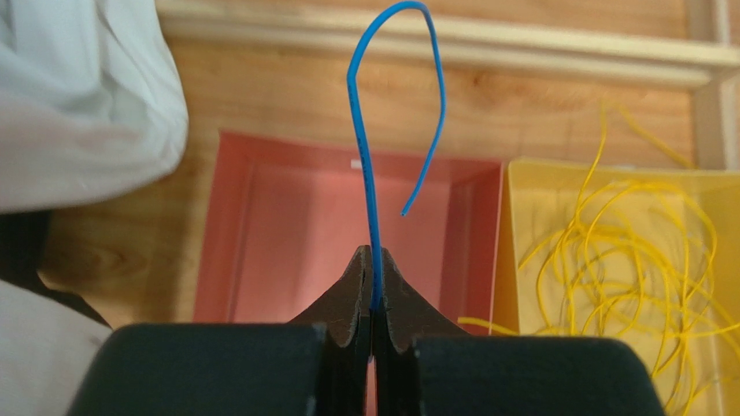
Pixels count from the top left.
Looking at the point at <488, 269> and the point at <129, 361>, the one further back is the point at <488, 269>.
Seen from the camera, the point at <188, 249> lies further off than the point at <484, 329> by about 4.4 cm.
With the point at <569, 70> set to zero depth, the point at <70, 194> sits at -13.8 cm.
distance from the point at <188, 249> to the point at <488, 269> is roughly 22.2 cm
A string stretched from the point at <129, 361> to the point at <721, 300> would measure 37.4 cm.
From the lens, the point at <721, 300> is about 27.6 cm away.
